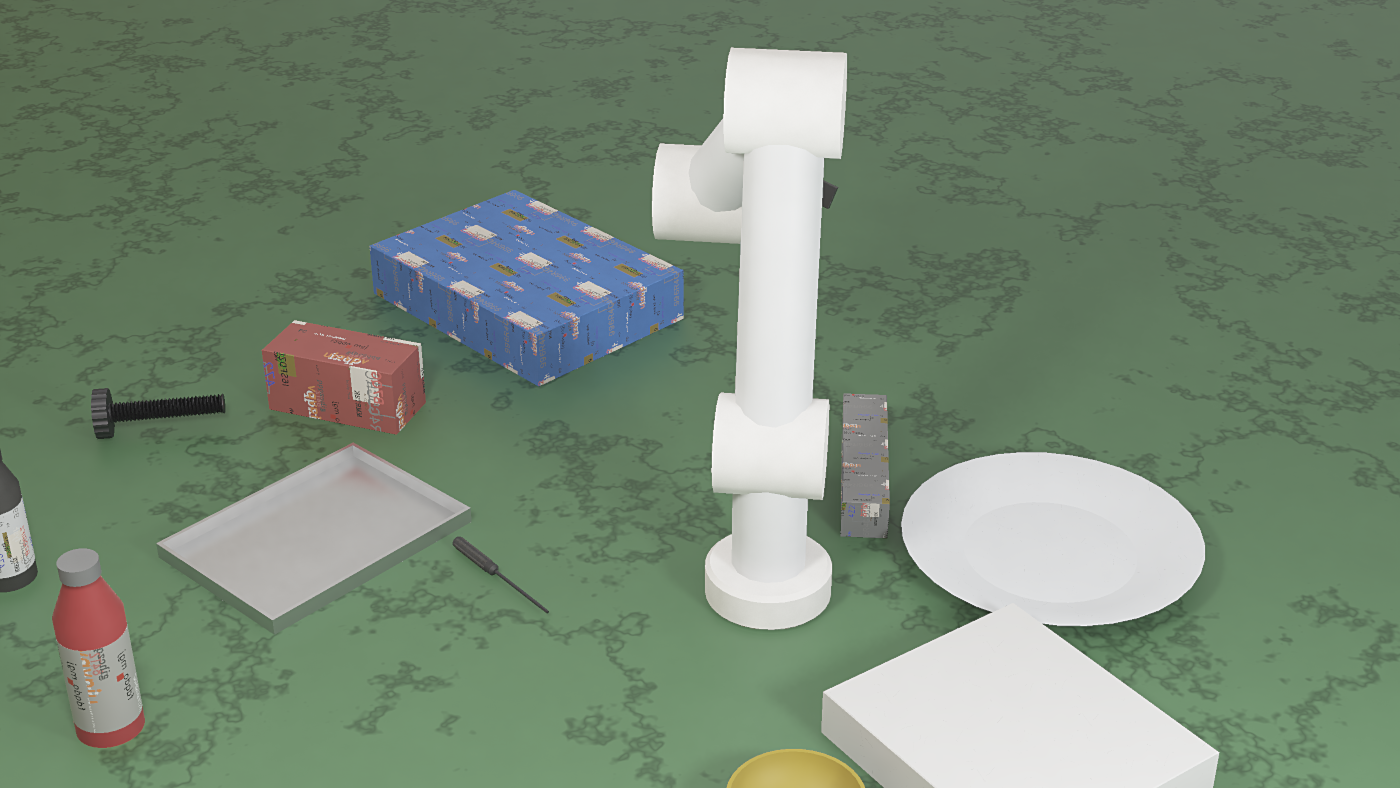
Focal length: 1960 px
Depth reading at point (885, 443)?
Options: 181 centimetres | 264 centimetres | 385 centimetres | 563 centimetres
181 centimetres
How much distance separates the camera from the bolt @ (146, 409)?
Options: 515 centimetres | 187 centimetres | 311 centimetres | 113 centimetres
187 centimetres
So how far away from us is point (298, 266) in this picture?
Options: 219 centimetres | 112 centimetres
219 centimetres
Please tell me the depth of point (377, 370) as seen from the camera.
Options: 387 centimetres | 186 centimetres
186 centimetres
